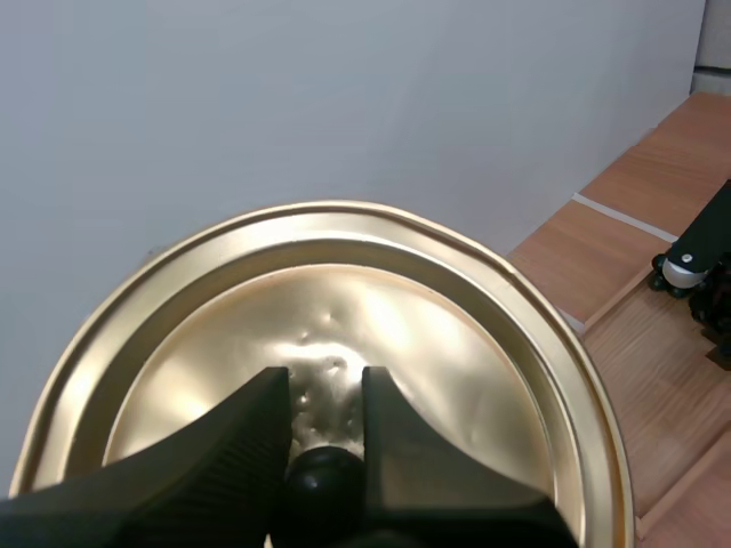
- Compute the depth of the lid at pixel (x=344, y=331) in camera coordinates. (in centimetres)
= 14.4
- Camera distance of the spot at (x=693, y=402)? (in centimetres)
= 41.5
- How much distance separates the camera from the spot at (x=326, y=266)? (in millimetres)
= 150
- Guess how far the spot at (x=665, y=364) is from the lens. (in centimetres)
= 44.4
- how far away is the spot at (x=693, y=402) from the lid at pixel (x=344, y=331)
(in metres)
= 0.427
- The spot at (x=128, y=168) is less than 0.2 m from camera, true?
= no
